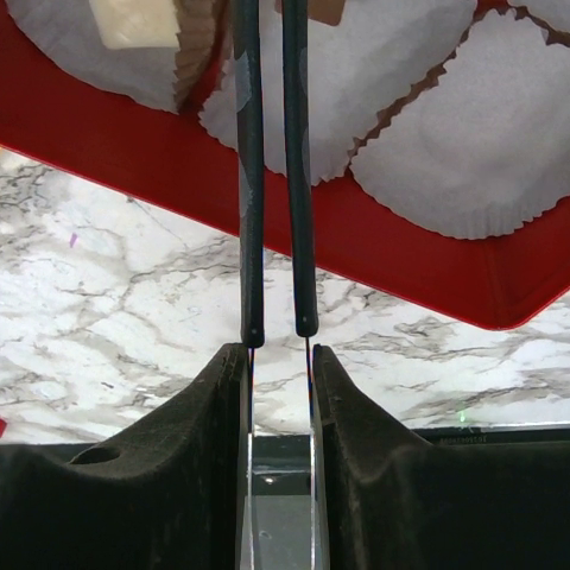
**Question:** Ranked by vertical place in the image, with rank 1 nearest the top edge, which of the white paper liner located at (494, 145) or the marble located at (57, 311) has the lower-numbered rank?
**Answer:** the white paper liner

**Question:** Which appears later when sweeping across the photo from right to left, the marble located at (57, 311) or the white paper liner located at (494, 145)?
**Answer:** the marble

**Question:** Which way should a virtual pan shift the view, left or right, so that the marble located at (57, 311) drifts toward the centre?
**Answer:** left

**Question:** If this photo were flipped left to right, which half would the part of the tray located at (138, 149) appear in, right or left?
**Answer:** right

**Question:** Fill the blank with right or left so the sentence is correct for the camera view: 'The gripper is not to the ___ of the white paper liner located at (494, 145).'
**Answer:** right

